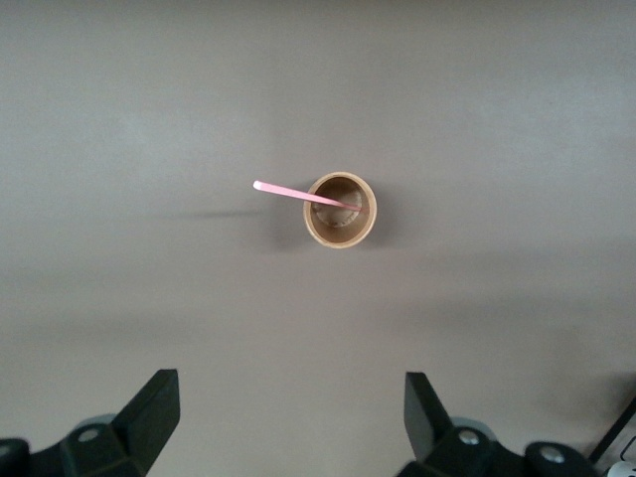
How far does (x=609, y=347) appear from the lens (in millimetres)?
563

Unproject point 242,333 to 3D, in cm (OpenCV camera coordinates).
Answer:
(-11.6, 13.9, 57.2)

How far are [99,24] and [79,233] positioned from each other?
28.6 centimetres

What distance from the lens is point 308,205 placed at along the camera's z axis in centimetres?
43.2

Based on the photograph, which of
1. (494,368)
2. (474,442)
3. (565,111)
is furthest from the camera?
(494,368)

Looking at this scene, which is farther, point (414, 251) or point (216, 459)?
point (216, 459)

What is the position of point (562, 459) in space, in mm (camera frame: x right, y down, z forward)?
(58, 53, 92)

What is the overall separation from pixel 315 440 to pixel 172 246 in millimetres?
371

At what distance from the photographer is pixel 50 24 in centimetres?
50.6

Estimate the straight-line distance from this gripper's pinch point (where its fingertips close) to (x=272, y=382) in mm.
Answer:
454

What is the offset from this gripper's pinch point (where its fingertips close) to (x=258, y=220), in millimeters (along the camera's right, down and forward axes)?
(-76, -88, 380)

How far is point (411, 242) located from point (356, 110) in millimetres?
197

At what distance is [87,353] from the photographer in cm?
58.4

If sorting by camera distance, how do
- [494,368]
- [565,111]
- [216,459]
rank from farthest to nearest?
[216,459] > [494,368] > [565,111]

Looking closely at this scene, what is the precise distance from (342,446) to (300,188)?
1.335 ft

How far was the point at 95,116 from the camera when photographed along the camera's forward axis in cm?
52.5

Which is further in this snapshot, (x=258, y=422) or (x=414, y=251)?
(x=258, y=422)

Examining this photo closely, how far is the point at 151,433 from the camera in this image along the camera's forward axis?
126 mm

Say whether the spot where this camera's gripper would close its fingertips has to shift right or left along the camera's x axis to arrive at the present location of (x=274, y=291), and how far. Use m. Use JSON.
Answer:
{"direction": "left", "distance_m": 0.056}

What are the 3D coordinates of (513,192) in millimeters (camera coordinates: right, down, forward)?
(266, -66, 529)

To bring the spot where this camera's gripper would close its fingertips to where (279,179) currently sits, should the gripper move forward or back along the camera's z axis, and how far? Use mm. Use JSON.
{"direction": "forward", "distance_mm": 370}

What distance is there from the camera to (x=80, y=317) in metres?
0.57

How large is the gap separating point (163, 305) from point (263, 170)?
9.85 inches

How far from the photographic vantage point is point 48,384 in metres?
0.59

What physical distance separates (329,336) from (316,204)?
197 millimetres

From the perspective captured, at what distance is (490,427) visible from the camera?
0.59 meters
